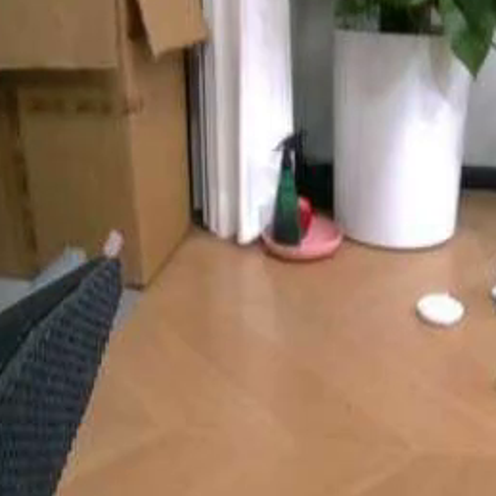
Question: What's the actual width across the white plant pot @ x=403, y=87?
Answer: The white plant pot @ x=403, y=87: about 0.319 metres.

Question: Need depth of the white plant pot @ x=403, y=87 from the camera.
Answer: Approximately 1.463 metres.

